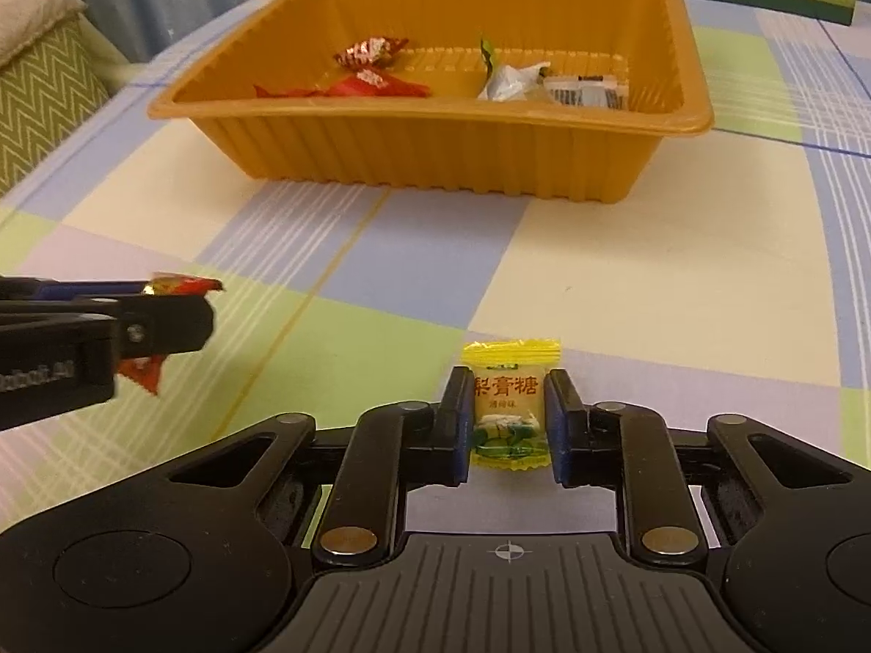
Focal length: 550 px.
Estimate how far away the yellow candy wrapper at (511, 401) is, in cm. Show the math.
Real size ≈ 3.7 cm
Opposite edges: (511, 340), (511, 469)
Size in the image = 469 − 340 = 129 px
Distance = focal length × real size ÷ size in the image = 550 × 3.7 ÷ 129 = 15.8 cm
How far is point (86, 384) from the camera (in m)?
0.089
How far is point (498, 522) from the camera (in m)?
0.156
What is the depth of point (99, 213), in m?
0.284
